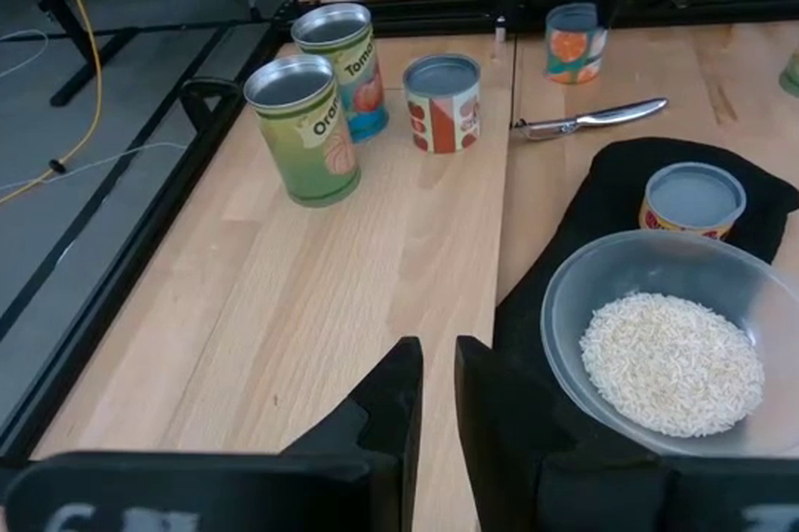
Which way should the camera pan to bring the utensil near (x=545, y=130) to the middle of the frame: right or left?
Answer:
right
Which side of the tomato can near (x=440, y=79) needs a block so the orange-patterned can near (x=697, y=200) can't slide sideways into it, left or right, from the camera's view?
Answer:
right
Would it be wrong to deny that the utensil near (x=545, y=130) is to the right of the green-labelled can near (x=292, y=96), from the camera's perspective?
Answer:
yes
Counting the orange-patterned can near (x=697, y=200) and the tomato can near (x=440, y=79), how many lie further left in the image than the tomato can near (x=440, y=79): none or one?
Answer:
none
